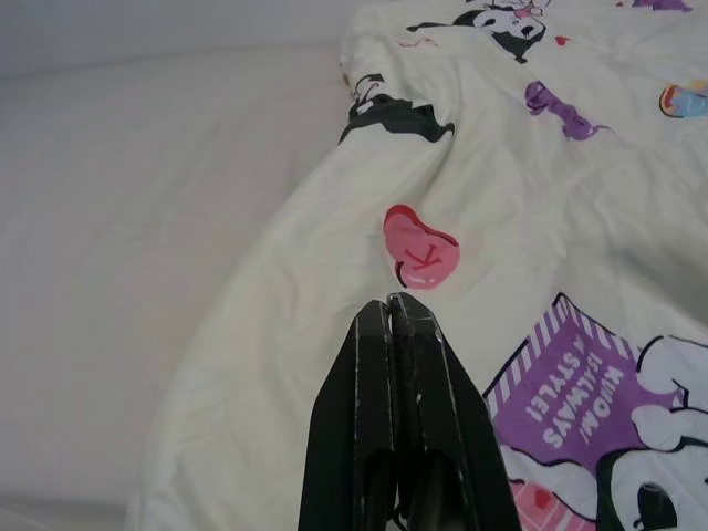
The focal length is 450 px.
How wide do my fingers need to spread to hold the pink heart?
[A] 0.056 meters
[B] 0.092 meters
A
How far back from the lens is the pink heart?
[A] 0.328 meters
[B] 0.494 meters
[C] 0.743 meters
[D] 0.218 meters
A
